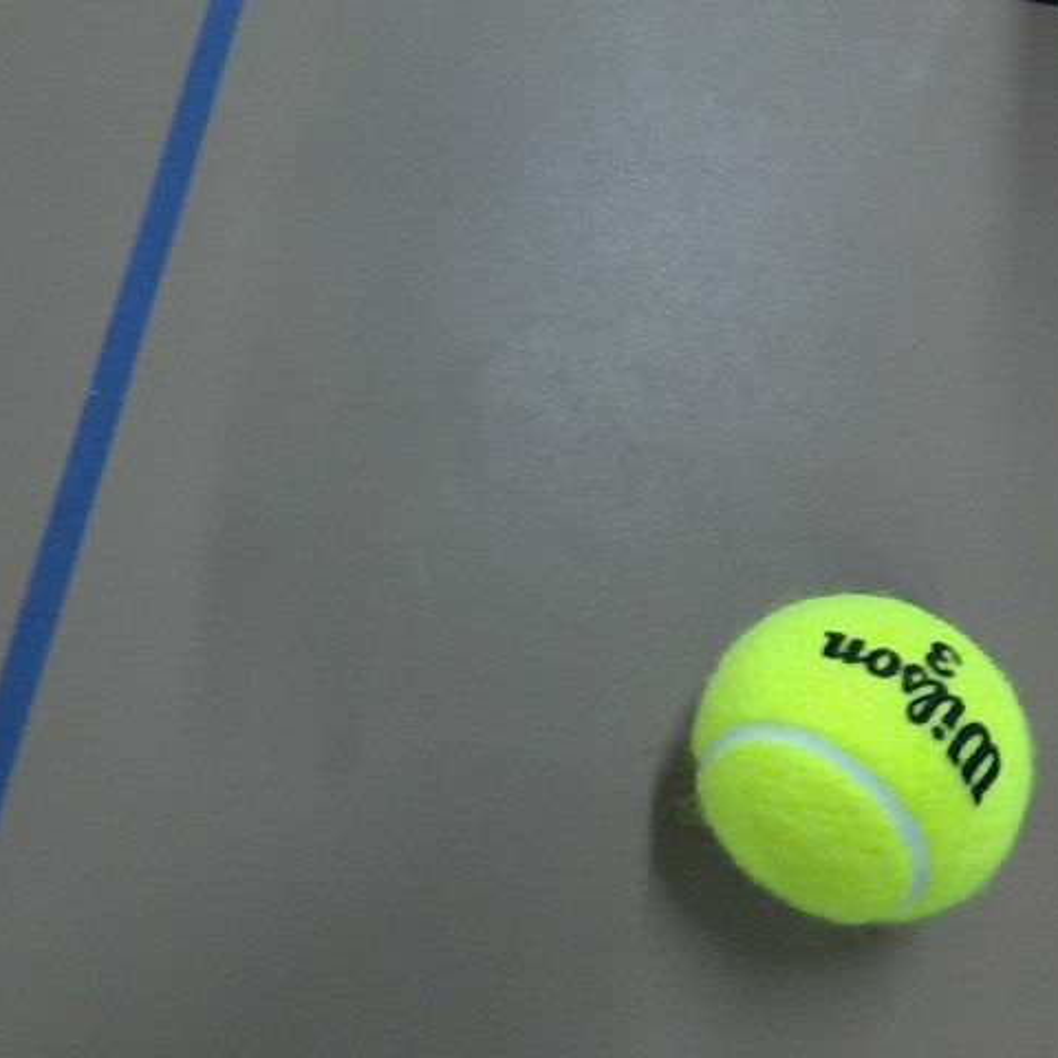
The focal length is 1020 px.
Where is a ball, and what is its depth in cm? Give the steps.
Location: (865, 750)
Edge pixels: (695, 760), (1032, 760)
Size in pixels = 1032 - 695 = 337 px
Actual size ≈ 6.7 cm
Depth = focal length * actual size / size in pixels = 1020 * 6.7 / 337 = 20.3 cm
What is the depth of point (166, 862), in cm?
23.6
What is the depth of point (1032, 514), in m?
0.269
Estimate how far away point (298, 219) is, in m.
0.277
